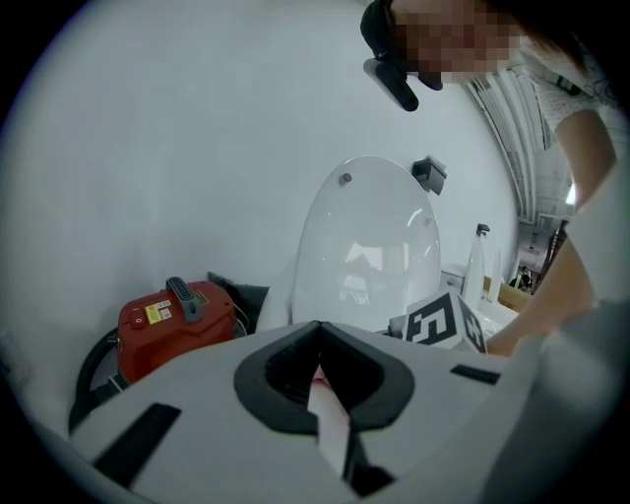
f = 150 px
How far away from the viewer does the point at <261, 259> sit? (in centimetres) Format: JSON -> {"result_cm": 53.8}
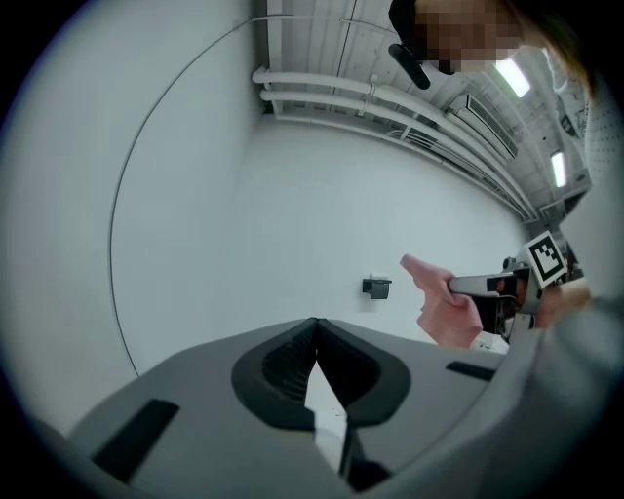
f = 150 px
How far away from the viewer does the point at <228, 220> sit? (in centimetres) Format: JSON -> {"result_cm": 97.2}
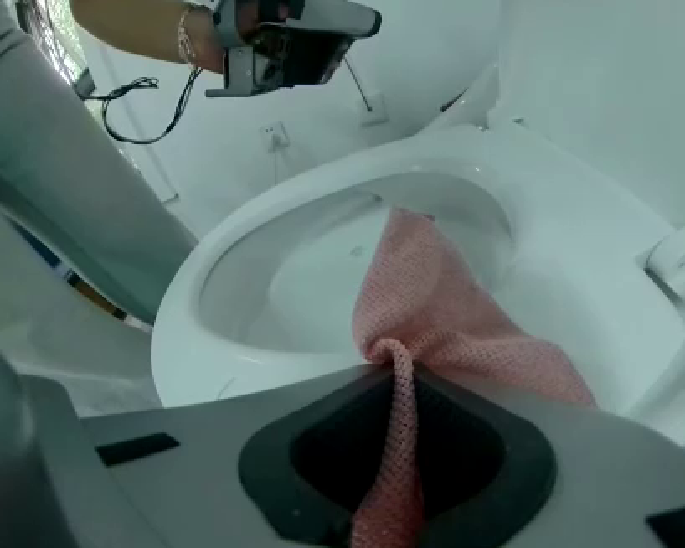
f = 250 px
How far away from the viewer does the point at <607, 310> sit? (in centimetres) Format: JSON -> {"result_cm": 7.9}
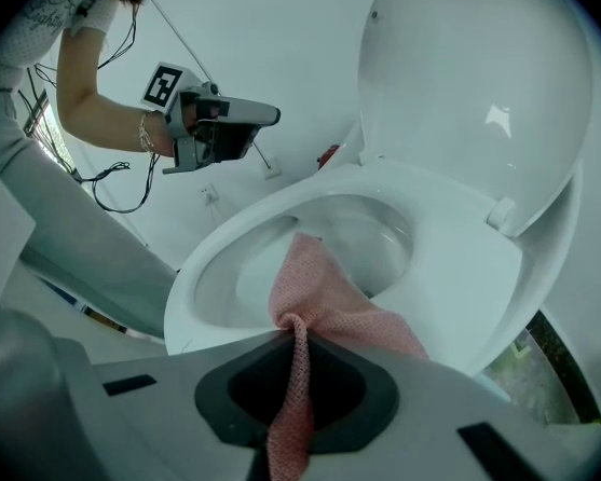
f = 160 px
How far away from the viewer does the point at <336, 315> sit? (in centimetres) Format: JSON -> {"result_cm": 10.7}
